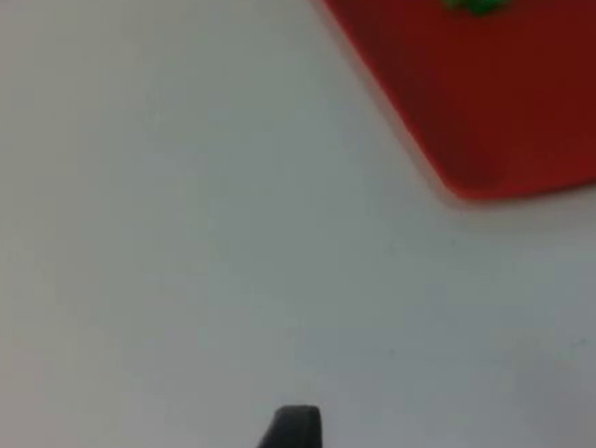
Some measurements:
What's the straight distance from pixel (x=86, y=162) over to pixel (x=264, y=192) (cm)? 13.0cm
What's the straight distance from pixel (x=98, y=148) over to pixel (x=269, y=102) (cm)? 12.4cm
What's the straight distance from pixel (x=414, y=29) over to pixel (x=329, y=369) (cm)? 30.3cm
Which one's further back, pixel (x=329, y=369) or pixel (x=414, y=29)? pixel (x=414, y=29)
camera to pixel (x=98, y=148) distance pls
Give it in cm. 59.3cm
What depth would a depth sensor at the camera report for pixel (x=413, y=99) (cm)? 58.4cm
